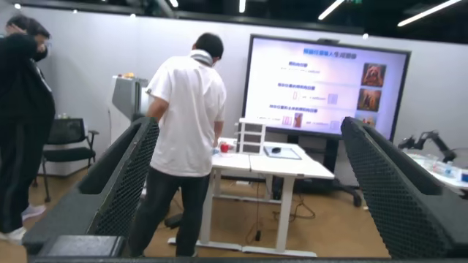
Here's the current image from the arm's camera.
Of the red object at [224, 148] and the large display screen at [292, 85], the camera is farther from the large display screen.
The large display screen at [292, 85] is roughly 107.4 centimeters across.
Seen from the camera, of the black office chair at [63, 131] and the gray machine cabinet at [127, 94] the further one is the black office chair.
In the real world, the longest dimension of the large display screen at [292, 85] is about 188.6 centimeters.
